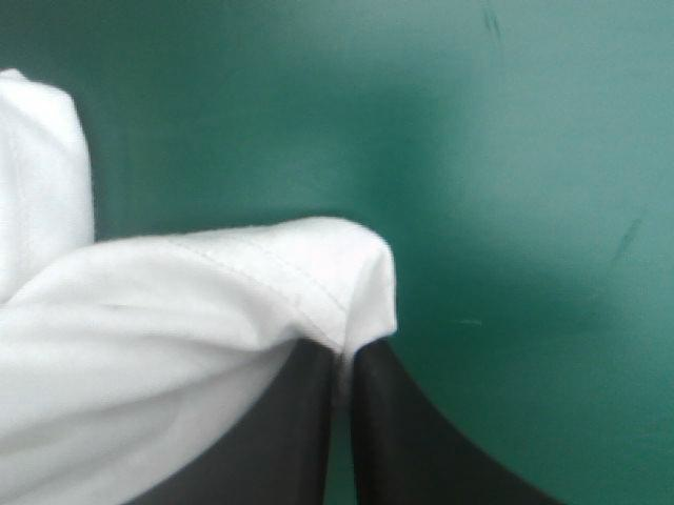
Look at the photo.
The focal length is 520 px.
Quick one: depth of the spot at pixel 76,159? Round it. 11 cm.
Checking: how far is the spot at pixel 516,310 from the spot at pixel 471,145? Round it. 4 cm.
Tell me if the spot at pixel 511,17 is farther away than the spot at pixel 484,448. No.
